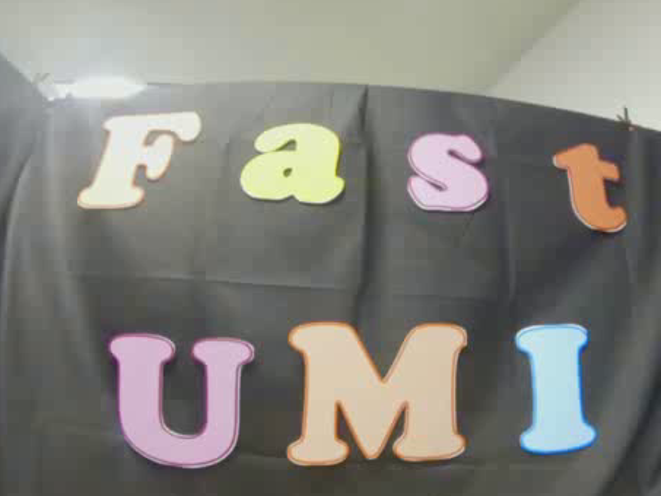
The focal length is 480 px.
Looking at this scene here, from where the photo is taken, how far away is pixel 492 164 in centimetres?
112.5

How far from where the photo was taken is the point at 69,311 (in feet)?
3.068

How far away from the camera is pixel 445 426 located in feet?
2.772

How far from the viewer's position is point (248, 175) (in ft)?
3.645

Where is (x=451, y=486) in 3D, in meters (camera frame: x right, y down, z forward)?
(0.240, 0.516, 0.790)

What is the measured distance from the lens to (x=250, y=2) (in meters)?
2.062

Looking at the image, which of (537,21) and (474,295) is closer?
(474,295)

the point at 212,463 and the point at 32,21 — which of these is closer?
the point at 212,463

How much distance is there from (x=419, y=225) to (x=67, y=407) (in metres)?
0.890

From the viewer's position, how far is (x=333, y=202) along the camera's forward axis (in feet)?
3.527

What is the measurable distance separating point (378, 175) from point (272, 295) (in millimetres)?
409

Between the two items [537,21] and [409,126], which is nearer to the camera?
[409,126]

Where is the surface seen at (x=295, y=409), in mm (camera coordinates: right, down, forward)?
(-67, 352, 865)

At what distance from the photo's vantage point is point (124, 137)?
1.166 metres

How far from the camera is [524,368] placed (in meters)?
0.895

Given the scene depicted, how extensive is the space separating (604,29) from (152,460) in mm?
2354

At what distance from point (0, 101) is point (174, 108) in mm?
487

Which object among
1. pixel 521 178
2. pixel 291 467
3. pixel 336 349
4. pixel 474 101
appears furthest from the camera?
pixel 474 101

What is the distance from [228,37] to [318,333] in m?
2.062

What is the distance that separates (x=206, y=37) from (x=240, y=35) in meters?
0.174

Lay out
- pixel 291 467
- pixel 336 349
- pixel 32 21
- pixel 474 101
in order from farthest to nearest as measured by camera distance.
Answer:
pixel 32 21 → pixel 474 101 → pixel 336 349 → pixel 291 467

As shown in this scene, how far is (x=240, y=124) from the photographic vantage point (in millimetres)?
1179

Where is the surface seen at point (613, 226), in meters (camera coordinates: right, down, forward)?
(0.689, -0.088, 1.029)
